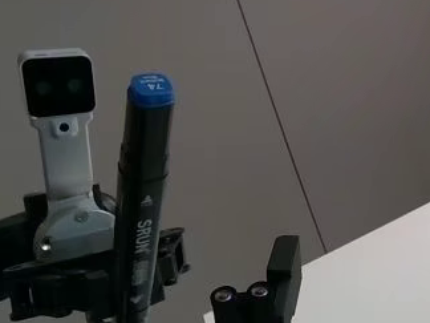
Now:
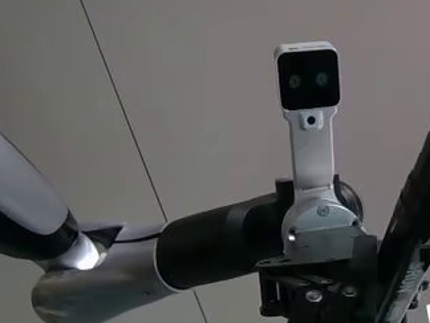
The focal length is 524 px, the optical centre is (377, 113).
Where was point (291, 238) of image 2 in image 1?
[45, 248]
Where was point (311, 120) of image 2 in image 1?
[64, 127]
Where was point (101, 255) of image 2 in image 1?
out of view
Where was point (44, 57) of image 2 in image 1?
out of view
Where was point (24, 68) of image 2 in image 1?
out of view
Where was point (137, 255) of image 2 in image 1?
out of view
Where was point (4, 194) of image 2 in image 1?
out of view
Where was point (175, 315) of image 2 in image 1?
out of view
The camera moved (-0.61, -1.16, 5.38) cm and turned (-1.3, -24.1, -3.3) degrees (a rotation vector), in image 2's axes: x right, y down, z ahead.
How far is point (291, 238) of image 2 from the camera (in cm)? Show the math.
Same point in image 1: (45, 248)
Lens distortion: too large to triangulate
Depth by eye ≈ 35.2 cm
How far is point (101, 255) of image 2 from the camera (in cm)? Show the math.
Same point in image 1: out of view, so can't triangulate
Depth by eye ≈ 54.4 cm
